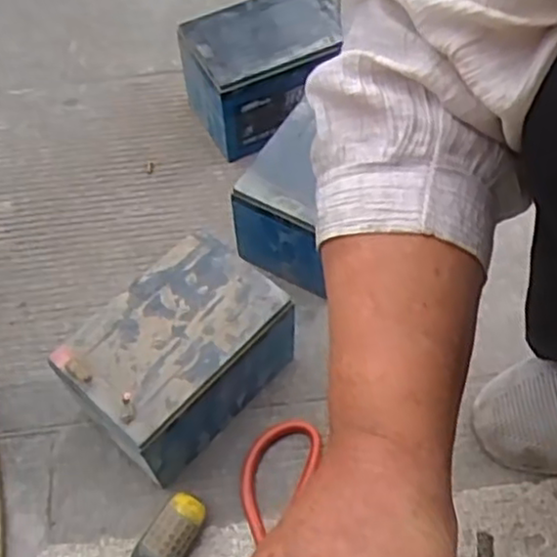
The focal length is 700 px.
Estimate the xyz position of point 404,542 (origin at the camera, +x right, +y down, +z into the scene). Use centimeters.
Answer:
(3.9, 8.3, 21.7)

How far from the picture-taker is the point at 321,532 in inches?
8.80

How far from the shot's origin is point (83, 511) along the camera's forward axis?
522mm

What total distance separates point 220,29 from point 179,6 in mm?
201

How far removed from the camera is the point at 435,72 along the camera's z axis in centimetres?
27.1

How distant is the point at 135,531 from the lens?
0.517 metres

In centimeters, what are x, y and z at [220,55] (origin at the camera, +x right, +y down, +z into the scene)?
(-5.3, -20.5, 64.4)

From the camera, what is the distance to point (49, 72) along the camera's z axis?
78.2 centimetres

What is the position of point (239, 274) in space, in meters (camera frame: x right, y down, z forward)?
(-0.028, -0.003, 0.511)

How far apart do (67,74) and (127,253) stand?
0.255 meters

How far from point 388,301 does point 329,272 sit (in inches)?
1.17

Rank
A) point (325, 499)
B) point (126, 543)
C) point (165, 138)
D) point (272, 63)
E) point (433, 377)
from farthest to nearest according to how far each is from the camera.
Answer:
point (165, 138) → point (272, 63) → point (126, 543) → point (433, 377) → point (325, 499)

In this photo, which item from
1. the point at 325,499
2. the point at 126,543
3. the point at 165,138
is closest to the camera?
the point at 325,499

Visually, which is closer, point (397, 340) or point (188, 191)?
point (397, 340)

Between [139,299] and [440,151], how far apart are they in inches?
11.33

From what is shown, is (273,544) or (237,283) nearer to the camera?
(273,544)

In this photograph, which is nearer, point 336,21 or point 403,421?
point 403,421

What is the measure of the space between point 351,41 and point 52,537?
16.20 inches

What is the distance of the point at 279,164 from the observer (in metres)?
0.575

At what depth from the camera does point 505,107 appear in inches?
9.97

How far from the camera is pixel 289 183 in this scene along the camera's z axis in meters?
0.567

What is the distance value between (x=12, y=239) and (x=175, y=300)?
0.801 ft

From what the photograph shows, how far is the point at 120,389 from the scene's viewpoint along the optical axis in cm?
46.6
